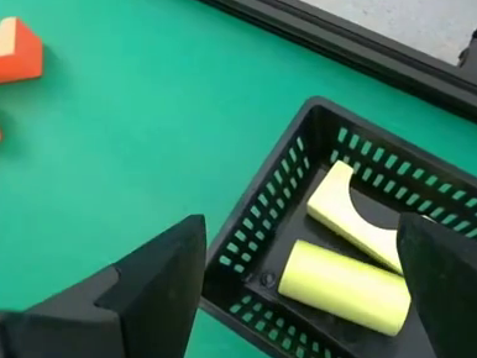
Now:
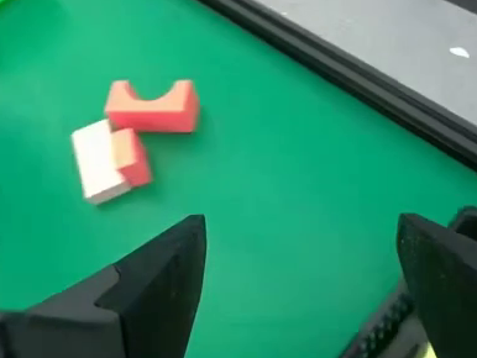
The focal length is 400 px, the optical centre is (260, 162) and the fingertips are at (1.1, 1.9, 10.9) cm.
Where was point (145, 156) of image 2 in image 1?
out of view
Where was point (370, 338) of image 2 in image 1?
[240, 241]
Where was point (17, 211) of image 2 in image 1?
out of view
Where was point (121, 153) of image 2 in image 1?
out of view
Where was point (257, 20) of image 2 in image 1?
out of view
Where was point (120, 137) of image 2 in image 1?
out of view
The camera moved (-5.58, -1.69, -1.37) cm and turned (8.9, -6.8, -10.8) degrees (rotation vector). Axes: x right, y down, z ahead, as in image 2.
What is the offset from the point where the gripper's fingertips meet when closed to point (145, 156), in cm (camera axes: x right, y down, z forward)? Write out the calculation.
In image 1: out of view, so can't triangulate
Depth ≈ 30.3 cm
Right of the camera = (x - centre x) · depth / focal length = (145 - 260) · 30.3 / 400 = -8.7 cm
Down from the camera = (y - centre y) · depth / focal length = (156 - 162) · 30.3 / 400 = -0.5 cm
From the fingertips = (right, down, depth) - fingertips = (-8.7, -0.5, 30.3) - (1.1, 1.9, 10.9) = (-9.8, -2.4, 19.4) cm
If I closed now, would that point be between the fingertips? no
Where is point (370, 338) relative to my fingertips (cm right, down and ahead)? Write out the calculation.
In image 1: (240, 241)
Lens distortion: small
Corrected for the turn = (240, 241) rotated by (-8.9, 6.8, 10.8) degrees = (266, 307)
Parallax in x = 266 - 370 = -104 px
Pixels from centre = 266 - 260 = 6 px
Depth = (focal length · move right - pixels from centre · move ahead) / parallax = (400 · (-5.58) - 6 · (-1.37)) / (-104) = (-2232 - (-8.22)) / (-104) = -2223.78 / (-104) = 21.4 cm
Right of the camera = (x - centre x) · depth / focal length = (370 - 260) · 21.4 / 400 = 5.9 cm
Down from the camera = (y - centre y) · depth / focal length = (338 - 162) · 21.4 / 400 = 9.4 cm
From the fingertips = (right, down, depth) - fingertips = (5.9, 9.4, 21.4) - (1.1, 1.9, 10.9) = (4.8, 7.5, 10.5) cm
If I closed now, would that point be between the fingertips? no
